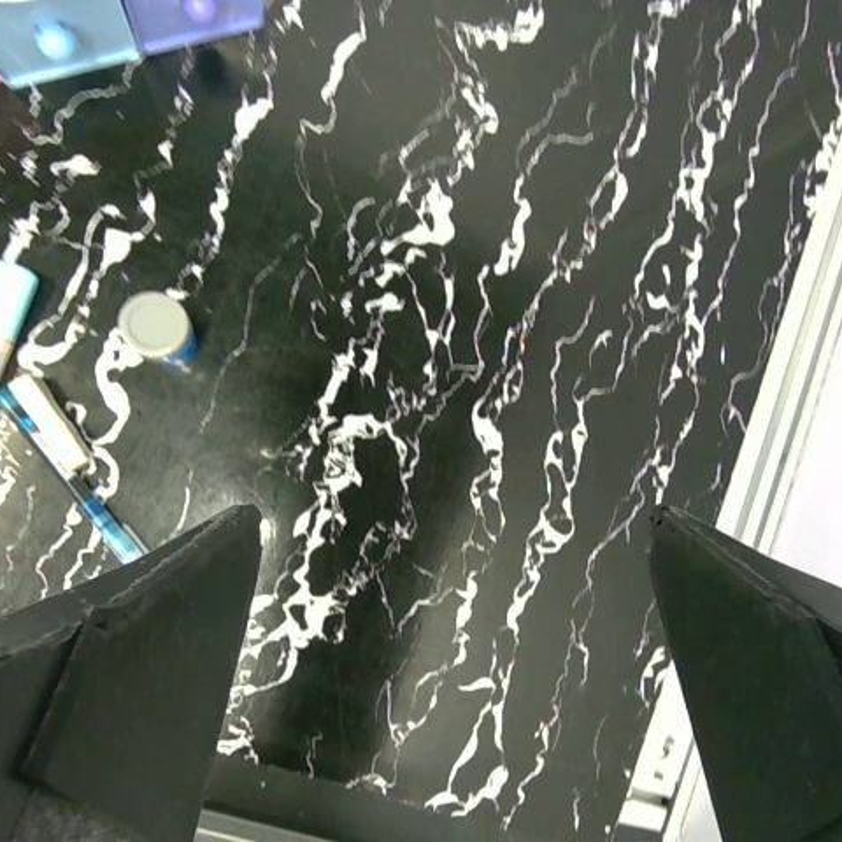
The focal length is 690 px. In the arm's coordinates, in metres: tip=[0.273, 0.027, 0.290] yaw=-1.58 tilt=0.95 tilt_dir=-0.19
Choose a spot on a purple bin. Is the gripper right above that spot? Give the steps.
Purple bin: pixel (167, 25)
Going straight down, the gripper lands at: (345, 486)
Offset right in the picture: about -0.102 m
Offset up in the picture: about 0.260 m
Picture right, in the arm's axes = (cos(yaw), sin(yaw)) = (cos(-1.58), sin(-1.58)) = (-0.009, -1.000)
Picture up, in the arm's axes = (-sin(yaw), cos(yaw)) = (1.000, -0.009)
Move = offset right * picture right + offset up * picture up = -0.102 * (-0.009, -1.000) + 0.260 * (1.000, -0.009) = (0.261, 0.100) m
Target = tip + move = (0.273, 0.027) + (0.261, 0.100) = (0.534, 0.127) m
Length of the move = sqrt(0.261^2 + 0.100^2) = 0.280 m
Lined up (within 0.02 m)? 0.280 >= 0.02, so no
